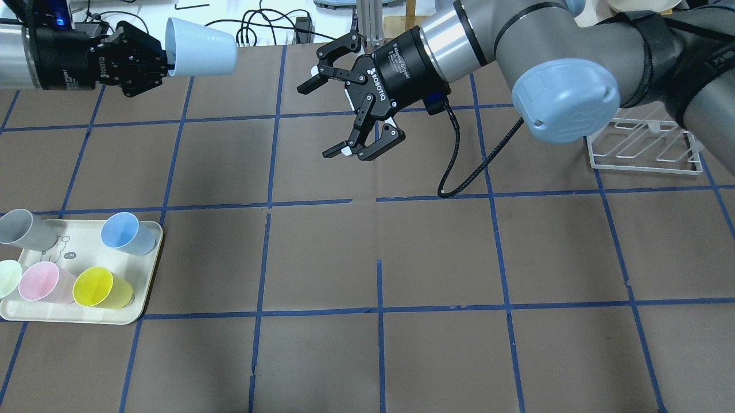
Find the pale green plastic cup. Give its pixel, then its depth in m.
(11, 274), 0.801 m
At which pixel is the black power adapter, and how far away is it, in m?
(304, 32), 1.185 m
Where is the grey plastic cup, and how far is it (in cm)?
(18, 227), 85.1 cm
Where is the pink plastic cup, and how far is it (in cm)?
(44, 281), 80.4 cm
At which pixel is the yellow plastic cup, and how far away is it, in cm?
(95, 286), 79.6 cm
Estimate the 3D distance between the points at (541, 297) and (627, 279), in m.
0.176
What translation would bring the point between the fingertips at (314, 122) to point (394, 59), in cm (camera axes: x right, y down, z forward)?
9.8, -5.0, -8.7
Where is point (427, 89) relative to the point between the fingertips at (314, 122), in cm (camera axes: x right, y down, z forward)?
13.6, -2.1, -7.5
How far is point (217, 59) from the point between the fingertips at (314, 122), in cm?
17.0
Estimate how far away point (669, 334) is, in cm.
74.2
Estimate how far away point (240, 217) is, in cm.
88.5
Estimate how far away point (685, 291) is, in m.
0.770
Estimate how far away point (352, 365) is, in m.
0.745
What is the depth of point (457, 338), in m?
0.755
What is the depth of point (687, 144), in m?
0.890
